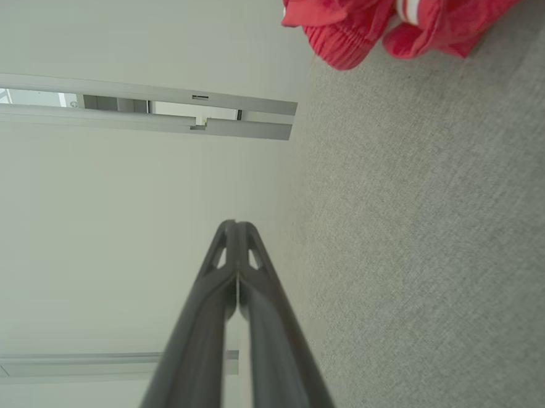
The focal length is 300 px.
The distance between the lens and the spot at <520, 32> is 13.6 cm.
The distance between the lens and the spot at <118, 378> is 115.6 cm.
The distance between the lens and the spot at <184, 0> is 54.6 cm.
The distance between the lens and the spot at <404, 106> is 19.8 cm.
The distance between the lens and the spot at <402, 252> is 19.5 cm.
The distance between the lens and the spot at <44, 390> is 106.8 cm.
